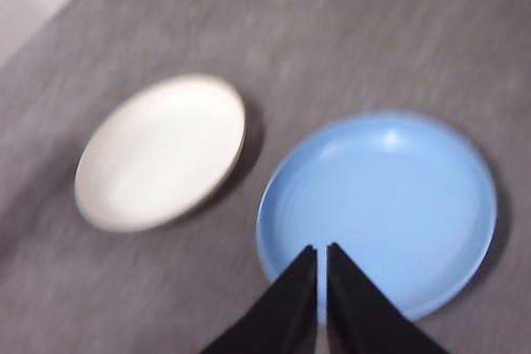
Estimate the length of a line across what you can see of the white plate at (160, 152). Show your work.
True span ~ 19.9 cm
Edges: (78, 208), (240, 100)
Span in the image = sqrt((240 - 78)**2 + (208 - 100)**2) = 195 px
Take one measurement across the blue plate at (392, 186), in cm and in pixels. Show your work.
True span ~ 19.8 cm
Edges: (258, 215), (495, 215)
Span in the image = 495 - 258 = 237 px
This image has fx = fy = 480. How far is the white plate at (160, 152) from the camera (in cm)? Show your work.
Depth = focal length * true span / span in the image = 480 * 19.9 / 195 = 49.0 cm
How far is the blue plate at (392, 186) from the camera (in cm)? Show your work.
Depth = focal length * true span / span in the image = 480 * 19.8 / 237 = 40.1 cm
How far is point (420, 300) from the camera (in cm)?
35.5
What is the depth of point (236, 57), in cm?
61.4
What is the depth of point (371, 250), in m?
0.397
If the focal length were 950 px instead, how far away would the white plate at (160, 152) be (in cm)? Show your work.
Depth = focal length * true span / span in the image = 950 * 19.9 / 195 = 96.9 cm
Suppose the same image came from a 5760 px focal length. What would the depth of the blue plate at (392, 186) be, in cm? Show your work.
Depth = focal length * true span / span in the image = 5760 * 19.8 / 237 = 481.2 cm
